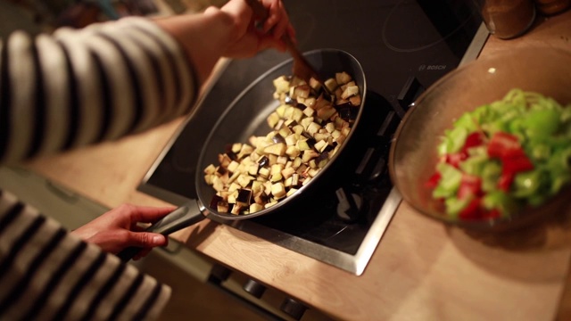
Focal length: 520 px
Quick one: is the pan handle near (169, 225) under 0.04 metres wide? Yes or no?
yes
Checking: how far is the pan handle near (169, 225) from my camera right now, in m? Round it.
0.71 metres
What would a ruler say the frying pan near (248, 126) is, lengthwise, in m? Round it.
0.48 metres
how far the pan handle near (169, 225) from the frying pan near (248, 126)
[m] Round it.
0.21 metres
